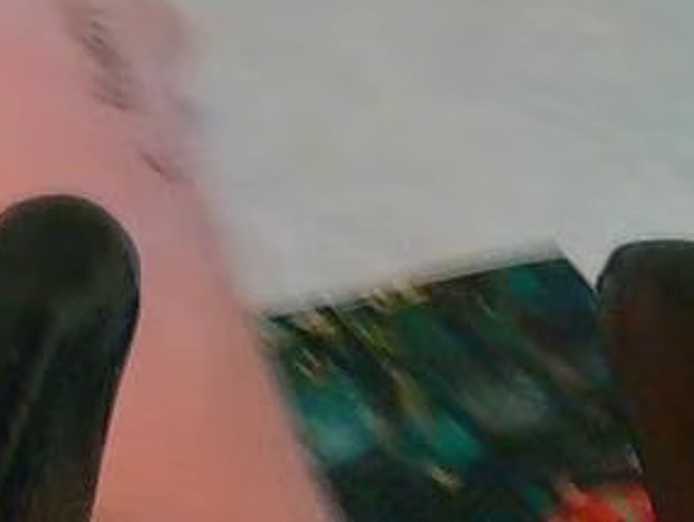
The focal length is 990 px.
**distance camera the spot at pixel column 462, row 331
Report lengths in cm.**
32.4

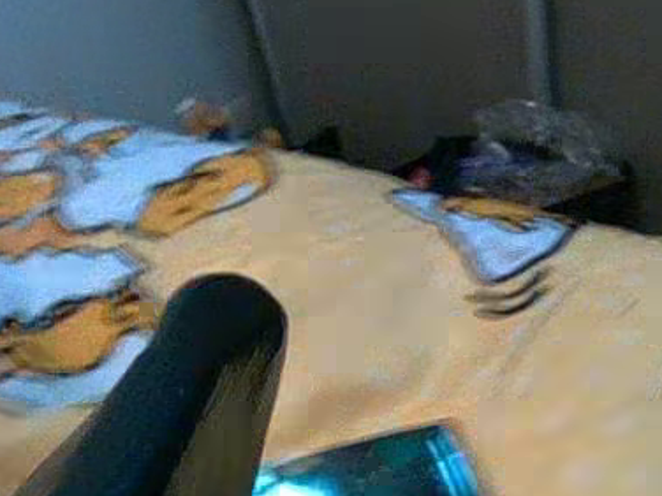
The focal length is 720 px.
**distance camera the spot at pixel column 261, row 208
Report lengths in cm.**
51.1

